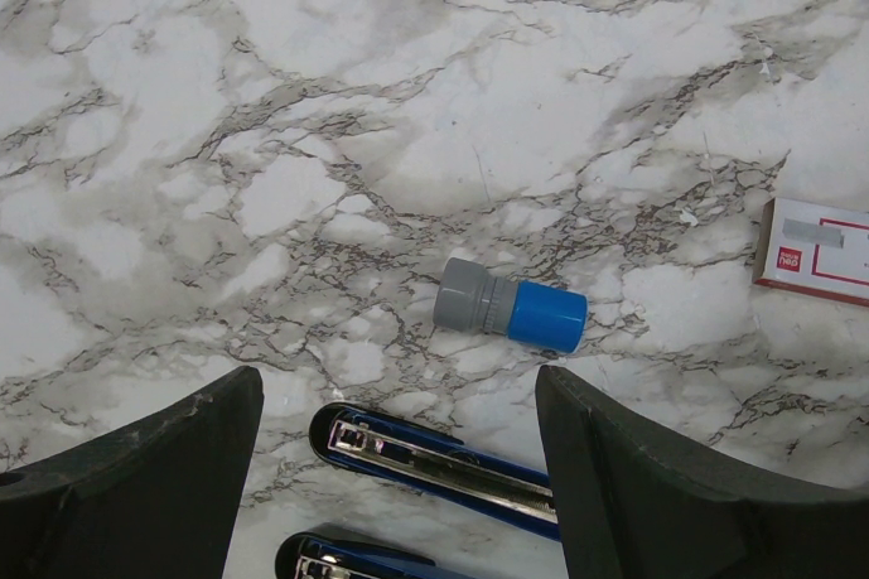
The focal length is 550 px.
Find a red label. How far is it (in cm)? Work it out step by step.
Pixel: (846, 252)
Edges: (839, 300), (856, 212)
Size in the image = √((856 − 839)² + (300 − 212)²) = 90 px
Real size ≈ 4.0 cm
Distance from the camera = focal length × real size / size in the image = 550 × 4.0 / 90 = 24.4 cm
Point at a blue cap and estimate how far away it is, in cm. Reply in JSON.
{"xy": [511, 307], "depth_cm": 24.0}
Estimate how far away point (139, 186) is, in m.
0.30
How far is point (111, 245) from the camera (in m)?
0.30
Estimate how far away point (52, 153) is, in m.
0.31
